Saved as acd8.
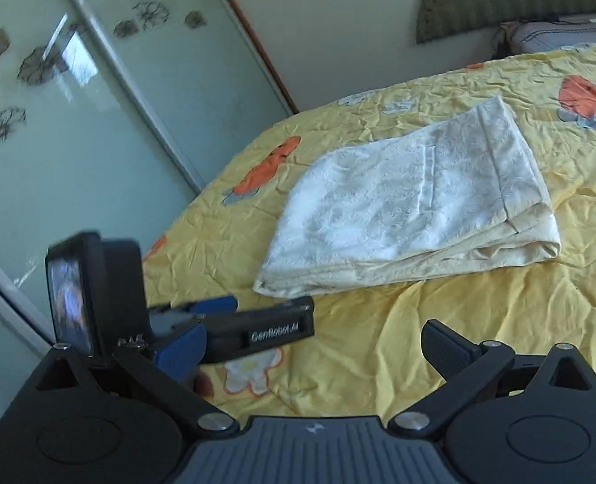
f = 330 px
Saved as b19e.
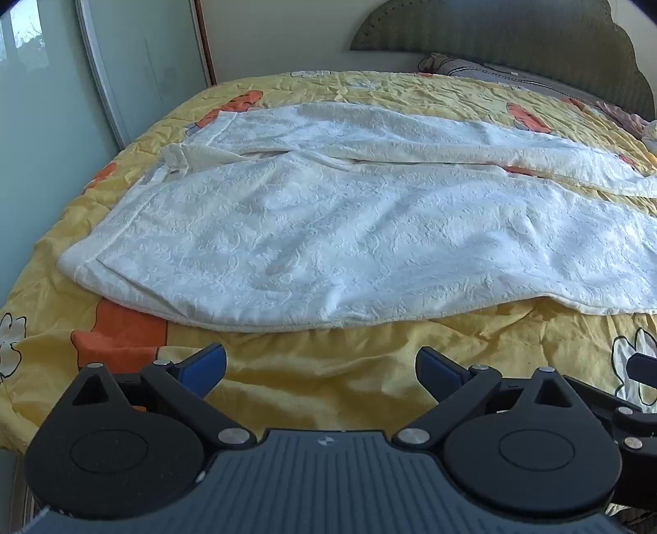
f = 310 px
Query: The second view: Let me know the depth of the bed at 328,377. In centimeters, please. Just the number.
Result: 16.4
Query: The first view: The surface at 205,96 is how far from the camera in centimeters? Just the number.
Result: 127.3
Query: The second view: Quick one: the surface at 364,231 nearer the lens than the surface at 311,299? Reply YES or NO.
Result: NO
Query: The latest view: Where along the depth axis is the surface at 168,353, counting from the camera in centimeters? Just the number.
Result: 16.7
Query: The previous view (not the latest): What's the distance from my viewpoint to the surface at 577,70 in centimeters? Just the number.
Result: 41.4
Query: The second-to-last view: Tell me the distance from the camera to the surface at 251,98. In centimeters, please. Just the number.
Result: 150.4
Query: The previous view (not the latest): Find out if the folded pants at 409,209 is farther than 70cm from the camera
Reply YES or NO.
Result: NO
